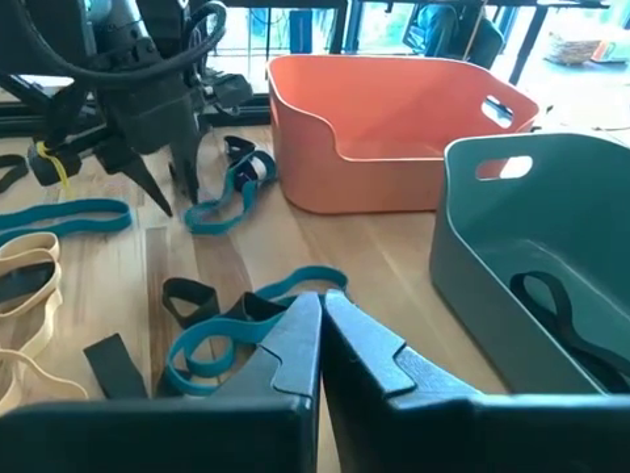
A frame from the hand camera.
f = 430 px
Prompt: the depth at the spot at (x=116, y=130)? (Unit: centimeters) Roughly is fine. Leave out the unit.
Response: 30

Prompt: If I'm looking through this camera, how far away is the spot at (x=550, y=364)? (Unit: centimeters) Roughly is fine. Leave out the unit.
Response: 27

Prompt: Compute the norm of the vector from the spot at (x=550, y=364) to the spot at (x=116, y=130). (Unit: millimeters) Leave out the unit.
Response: 330

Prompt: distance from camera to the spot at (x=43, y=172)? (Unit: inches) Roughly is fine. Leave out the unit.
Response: 11

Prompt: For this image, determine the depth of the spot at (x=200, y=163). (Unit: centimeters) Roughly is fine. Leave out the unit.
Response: 52

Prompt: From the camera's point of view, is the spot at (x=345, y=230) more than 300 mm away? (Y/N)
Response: Y

